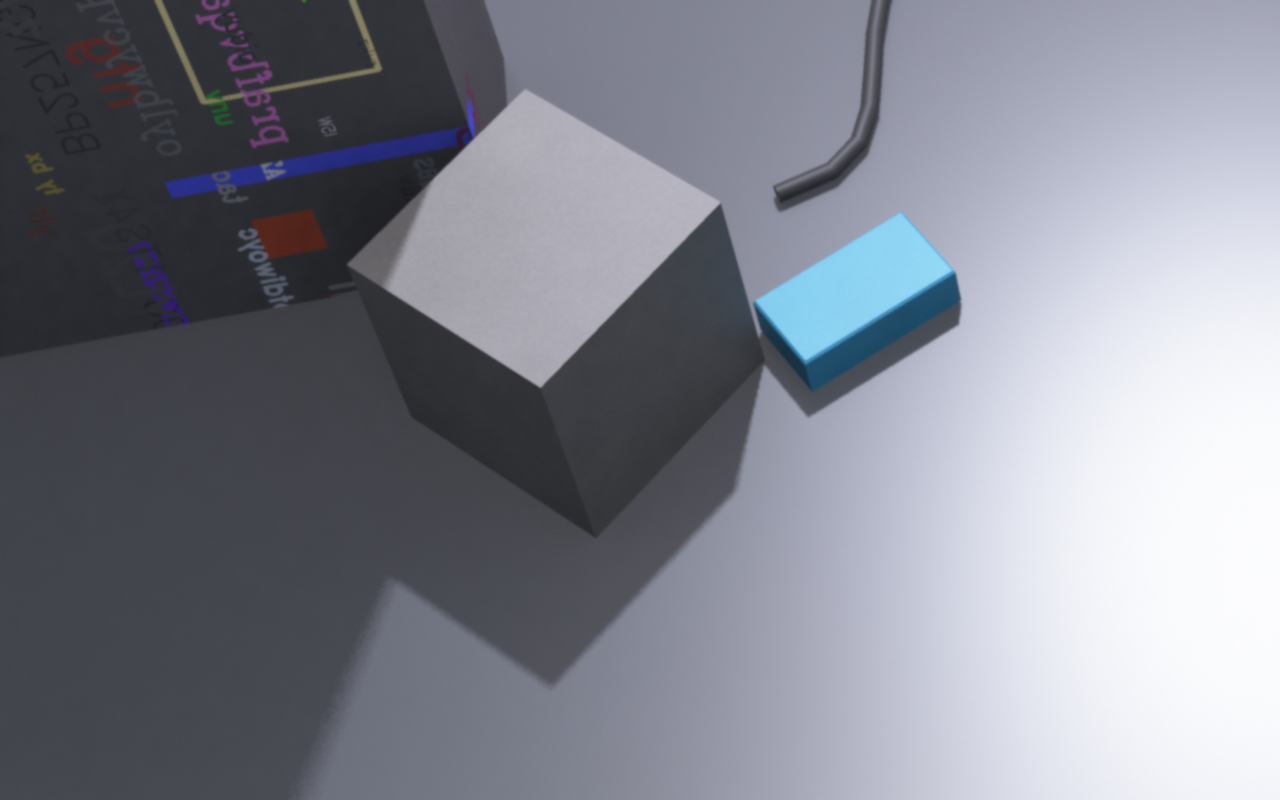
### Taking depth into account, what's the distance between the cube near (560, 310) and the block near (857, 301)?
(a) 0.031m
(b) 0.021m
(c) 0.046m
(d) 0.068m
(d) 0.068m

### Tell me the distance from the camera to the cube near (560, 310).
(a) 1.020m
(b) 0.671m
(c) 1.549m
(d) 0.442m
(b) 0.671m

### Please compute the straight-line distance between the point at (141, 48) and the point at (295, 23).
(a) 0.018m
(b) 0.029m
(b) 0.029m

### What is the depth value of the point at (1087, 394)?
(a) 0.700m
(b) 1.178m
(a) 0.700m

